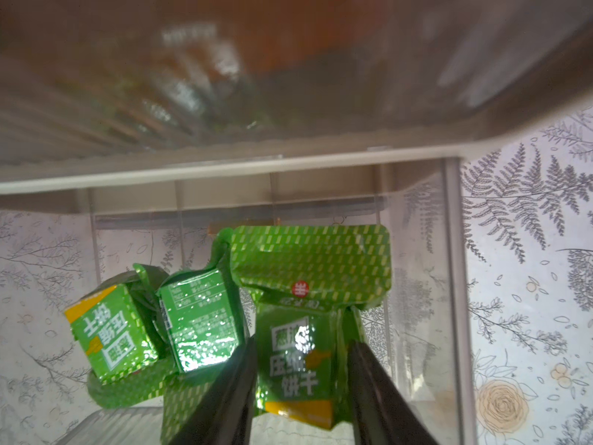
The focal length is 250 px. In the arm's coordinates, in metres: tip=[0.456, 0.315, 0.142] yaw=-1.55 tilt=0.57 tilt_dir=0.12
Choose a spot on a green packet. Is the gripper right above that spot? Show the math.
Green packet: pixel (295, 377)
Where the gripper would land: (300, 360)
Gap right in the picture ≈ -0.001 m
Gap up in the picture ≈ -0.003 m
Picture right, in the arm's axes = (cos(yaw), sin(yaw)) = (cos(-1.55), sin(-1.55)) = (0.021, -1.000)
Picture up, in the arm's axes = (-sin(yaw), cos(yaw)) = (1.000, 0.021)
Move = gap right × picture right + gap up × picture up = -0.001 × (0.021, -1.000) + (-0.003) × (1.000, 0.021) = (-0.003, 0.001) m
New position = tip + move = (0.456, 0.315) + (-0.003, 0.001) = (0.453, 0.316) m
Length of the move = √((-0.003)² + 0.001²) = 0.003 m
Lined up (within 0.02 m)? 0.003 < 0.02, so yes
